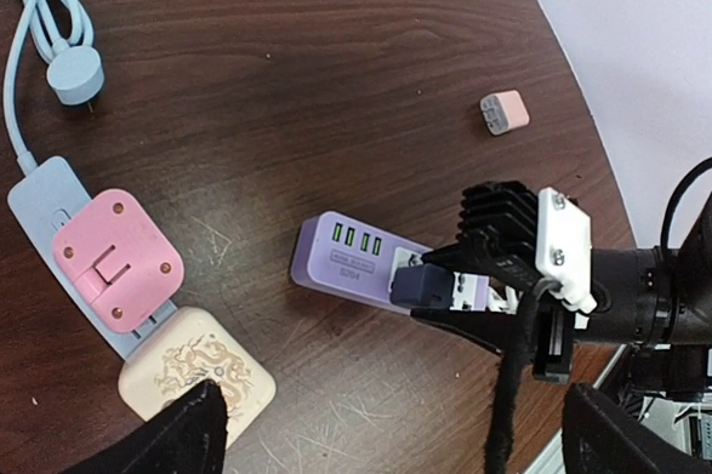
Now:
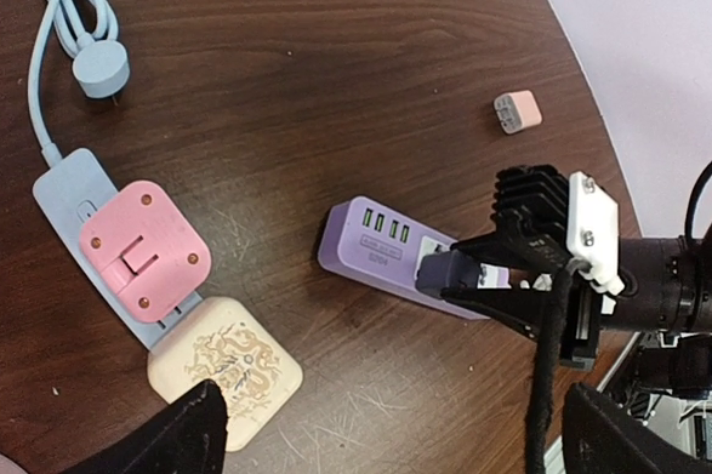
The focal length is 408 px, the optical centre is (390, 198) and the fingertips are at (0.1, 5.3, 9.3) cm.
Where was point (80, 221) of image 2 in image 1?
[54, 230]
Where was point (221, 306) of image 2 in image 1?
[191, 317]
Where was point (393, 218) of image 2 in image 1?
[364, 231]
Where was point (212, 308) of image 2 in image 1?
[183, 319]
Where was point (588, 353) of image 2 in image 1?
[562, 369]
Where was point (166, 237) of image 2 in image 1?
[138, 246]
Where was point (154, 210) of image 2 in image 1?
[126, 219]
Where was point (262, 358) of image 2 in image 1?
[233, 370]
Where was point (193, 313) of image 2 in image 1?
[166, 323]
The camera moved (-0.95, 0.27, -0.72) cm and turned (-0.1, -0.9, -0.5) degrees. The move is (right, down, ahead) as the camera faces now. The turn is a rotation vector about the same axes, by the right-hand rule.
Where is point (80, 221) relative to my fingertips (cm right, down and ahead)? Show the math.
In image 1: (54, 230)
Lens distortion: too large to triangulate
Depth ≈ 18.1 cm
Right of the camera ≈ -17.1 cm
Down from the camera ≈ 1.3 cm
Offset = (right, down, depth) − fingertips = (-17.1, 1.3, 18.1) − (0.1, 5.3, 9.3) = (-17.2, -4.0, 8.8) cm
Would the fingertips close on that exact spot? no
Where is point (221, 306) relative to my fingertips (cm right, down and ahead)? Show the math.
In image 1: (191, 317)
Lens distortion: too large to triangulate
Depth ≈ 16.5 cm
Right of the camera ≈ -7.4 cm
Down from the camera ≈ 4.7 cm
Offset = (right, down, depth) − fingertips = (-7.4, 4.7, 16.5) − (0.1, 5.3, 9.3) = (-7.5, -0.6, 7.2) cm
Would the fingertips close on that exact spot? no
